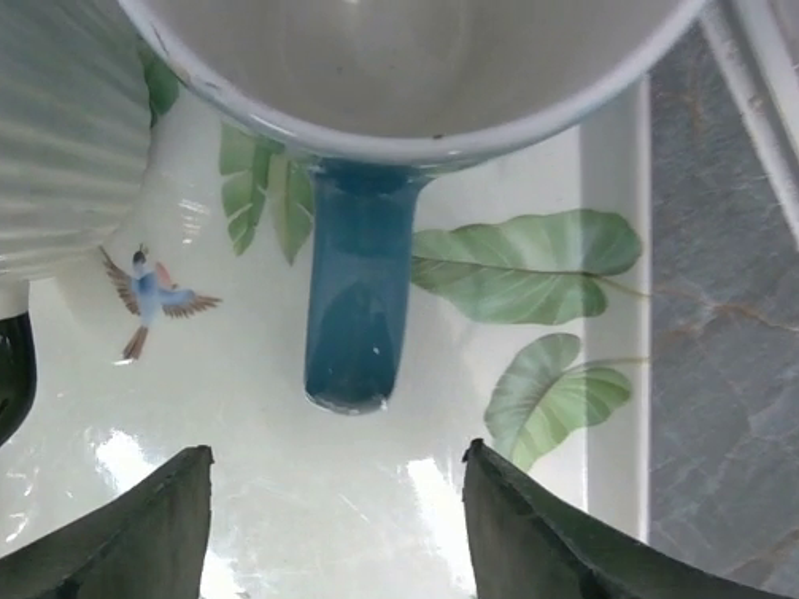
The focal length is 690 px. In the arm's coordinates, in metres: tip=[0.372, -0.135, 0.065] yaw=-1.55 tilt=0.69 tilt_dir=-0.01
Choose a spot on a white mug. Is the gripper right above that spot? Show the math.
White mug: pixel (405, 48)
Spot straight below the gripper: (335, 408)
Error right in the picture ≈ 0.018 m
Error up in the picture ≈ 0.096 m
Picture right, in the arm's axes = (cos(yaw), sin(yaw)) = (cos(-1.55), sin(-1.55)) = (0.021, -1.000)
Picture up, in the arm's axes = (-sin(yaw), cos(yaw)) = (1.000, 0.021)
Move = error right × picture right + error up × picture up = 0.018 × (0.021, -1.000) + 0.096 × (1.000, 0.021) = (0.096, -0.016) m
Goal = tip + move = (0.372, -0.135) + (0.096, -0.016) = (0.468, -0.151) m
Length of the move = √(0.096² + (-0.016)²) = 0.097 m
Lined up (within 0.02 m)? 0.097 ≥ 0.02, so no
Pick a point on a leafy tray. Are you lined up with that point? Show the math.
Leafy tray: pixel (278, 396)
Spot straight below the gripper: (335, 408)
Error right in the picture ≈ -0.017 m
Error up in the picture ≈ 0.004 m
Picture right, in the arm's axes = (cos(yaw), sin(yaw)) = (cos(-1.55), sin(-1.55)) = (0.021, -1.000)
Picture up, in the arm's axes = (-sin(yaw), cos(yaw)) = (1.000, 0.021)
Move = error right × picture right + error up × picture up = -0.017 × (0.021, -1.000) + 0.004 × (1.000, 0.021) = (0.004, 0.017) m
Goal = tip + move = (0.372, -0.135) + (0.004, 0.017) = (0.376, -0.118) m
Length of the move = √(0.004² + 0.017²) = 0.017 m
Lined up (within 0.02 m)? 0.017 < 0.02, so yes
